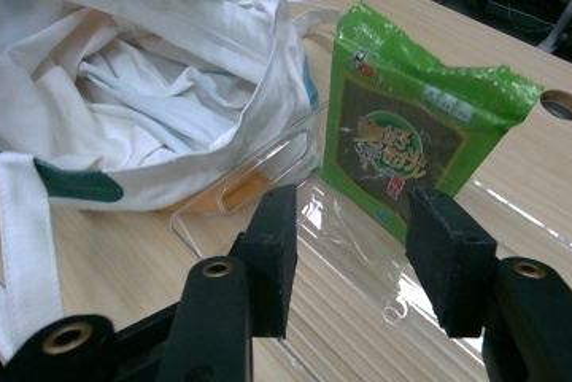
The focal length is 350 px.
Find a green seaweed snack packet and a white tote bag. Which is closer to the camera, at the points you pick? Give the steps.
Green seaweed snack packet: pixel (423, 115), depth: about 18.9 cm
White tote bag: pixel (145, 89), depth: about 34.2 cm
Compare the depths: 18.9 < 34.2
Closer: green seaweed snack packet
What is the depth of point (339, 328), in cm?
24.3
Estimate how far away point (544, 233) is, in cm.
29.0
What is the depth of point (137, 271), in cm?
26.2
